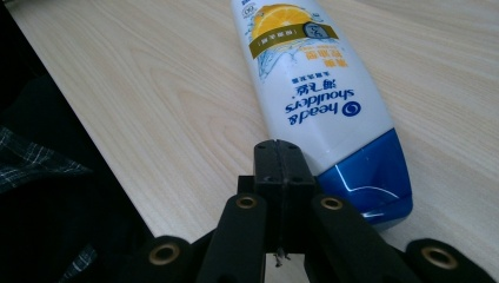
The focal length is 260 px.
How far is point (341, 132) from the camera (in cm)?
10.8
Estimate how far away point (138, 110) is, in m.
0.190
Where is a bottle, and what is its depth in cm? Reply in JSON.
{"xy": [325, 111], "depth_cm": 11.7}
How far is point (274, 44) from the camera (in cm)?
13.7
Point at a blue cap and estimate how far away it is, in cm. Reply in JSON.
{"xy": [367, 179], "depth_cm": 10.2}
